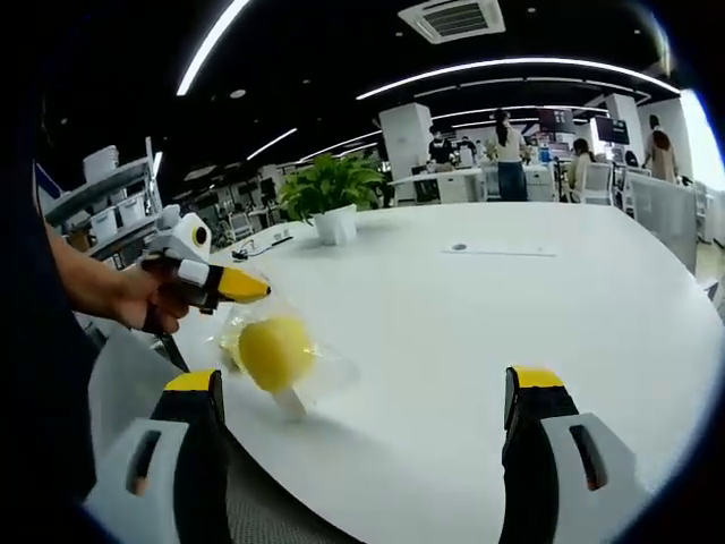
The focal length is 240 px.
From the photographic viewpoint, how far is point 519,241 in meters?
0.513

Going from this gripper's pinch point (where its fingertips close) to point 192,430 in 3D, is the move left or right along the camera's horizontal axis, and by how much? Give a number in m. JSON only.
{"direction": "left", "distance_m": 0.070}

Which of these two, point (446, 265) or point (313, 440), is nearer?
point (313, 440)

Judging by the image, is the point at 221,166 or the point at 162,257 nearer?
the point at 162,257

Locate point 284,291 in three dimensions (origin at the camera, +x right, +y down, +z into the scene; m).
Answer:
(-0.199, 0.061, 0.577)

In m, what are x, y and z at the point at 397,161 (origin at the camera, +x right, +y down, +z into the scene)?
(0.798, -2.568, 5.347)

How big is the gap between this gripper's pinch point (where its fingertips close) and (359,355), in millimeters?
198

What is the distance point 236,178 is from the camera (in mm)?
5486

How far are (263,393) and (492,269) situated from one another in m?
0.460

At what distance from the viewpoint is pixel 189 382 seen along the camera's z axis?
7.4cm

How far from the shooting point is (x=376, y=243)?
763mm

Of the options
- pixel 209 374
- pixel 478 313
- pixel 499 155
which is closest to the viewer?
pixel 209 374

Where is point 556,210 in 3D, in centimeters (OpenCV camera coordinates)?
(73.7, -21.9, 67.4)

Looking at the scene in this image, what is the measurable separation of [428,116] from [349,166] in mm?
5655

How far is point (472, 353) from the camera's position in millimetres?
262

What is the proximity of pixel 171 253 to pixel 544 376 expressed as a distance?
0.330 m

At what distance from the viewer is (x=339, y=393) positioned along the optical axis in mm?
256

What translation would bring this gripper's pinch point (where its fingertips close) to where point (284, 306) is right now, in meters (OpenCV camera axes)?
(-0.087, -0.018, 0.090)

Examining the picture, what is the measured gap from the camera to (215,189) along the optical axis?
5080 mm

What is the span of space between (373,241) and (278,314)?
597mm

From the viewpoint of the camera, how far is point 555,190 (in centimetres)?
228.8

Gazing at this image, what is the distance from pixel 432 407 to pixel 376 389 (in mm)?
70

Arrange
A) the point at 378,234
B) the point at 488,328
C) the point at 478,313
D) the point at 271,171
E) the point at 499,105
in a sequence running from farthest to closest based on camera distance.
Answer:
the point at 271,171
the point at 499,105
the point at 378,234
the point at 478,313
the point at 488,328

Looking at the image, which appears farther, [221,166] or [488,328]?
[221,166]

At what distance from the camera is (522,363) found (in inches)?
8.58

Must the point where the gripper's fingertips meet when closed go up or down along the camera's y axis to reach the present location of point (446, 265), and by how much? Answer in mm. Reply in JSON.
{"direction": "up", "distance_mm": 59}

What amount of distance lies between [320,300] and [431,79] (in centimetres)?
511.6
